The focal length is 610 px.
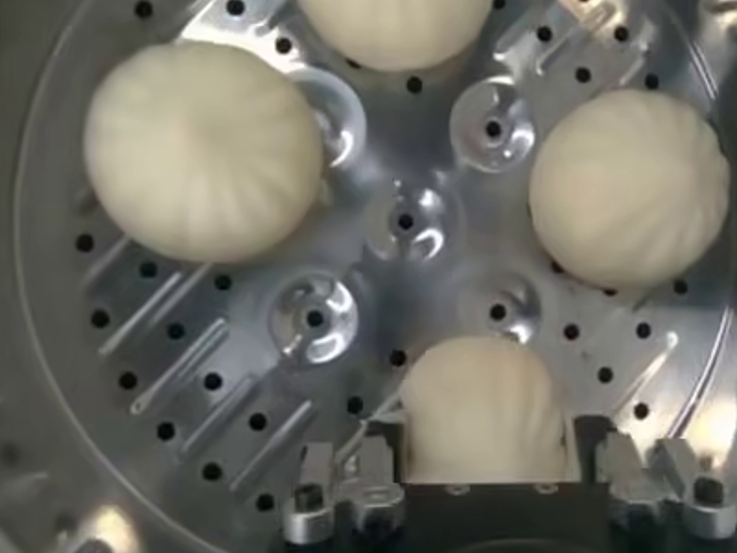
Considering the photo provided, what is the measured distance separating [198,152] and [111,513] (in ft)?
0.424

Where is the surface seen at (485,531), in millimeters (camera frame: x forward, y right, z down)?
(143, 28, 62)

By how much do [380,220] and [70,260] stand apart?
0.114 meters

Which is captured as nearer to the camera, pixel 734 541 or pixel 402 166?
pixel 734 541

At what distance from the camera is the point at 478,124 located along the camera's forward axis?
23.4 cm

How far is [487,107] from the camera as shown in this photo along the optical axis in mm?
233

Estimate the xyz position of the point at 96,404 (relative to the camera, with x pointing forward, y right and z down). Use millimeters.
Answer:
(239, -99, 47)

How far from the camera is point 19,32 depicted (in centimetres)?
22.5

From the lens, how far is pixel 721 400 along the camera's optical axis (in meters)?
0.219

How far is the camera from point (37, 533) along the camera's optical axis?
0.617 ft

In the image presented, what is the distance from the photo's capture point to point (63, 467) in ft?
0.725

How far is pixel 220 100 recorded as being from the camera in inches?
7.91

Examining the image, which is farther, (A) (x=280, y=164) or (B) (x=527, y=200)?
(B) (x=527, y=200)

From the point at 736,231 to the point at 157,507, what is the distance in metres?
0.242

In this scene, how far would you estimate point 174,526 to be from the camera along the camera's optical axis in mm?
234

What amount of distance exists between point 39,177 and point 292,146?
0.098m

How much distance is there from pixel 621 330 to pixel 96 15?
23.1 centimetres

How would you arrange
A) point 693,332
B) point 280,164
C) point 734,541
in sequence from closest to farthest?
point 734,541, point 280,164, point 693,332

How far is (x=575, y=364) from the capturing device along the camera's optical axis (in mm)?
236

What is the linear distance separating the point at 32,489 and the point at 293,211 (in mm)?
117

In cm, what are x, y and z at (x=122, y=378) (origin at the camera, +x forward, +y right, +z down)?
(24.2, -9.0, 3.8)

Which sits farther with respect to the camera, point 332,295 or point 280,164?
point 332,295

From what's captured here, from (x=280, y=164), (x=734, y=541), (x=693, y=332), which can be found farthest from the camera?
(x=693, y=332)
